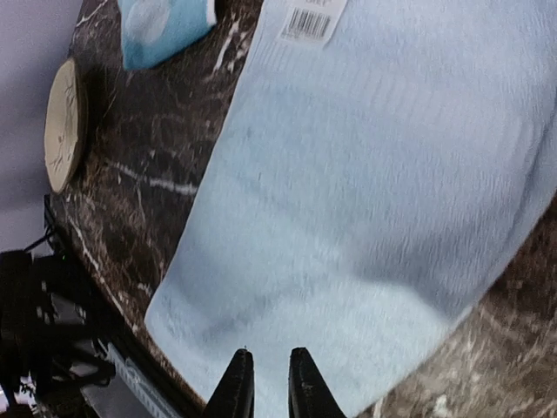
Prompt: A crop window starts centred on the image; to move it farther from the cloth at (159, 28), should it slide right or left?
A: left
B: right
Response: B

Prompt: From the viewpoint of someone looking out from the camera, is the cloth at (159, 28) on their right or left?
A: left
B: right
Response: A

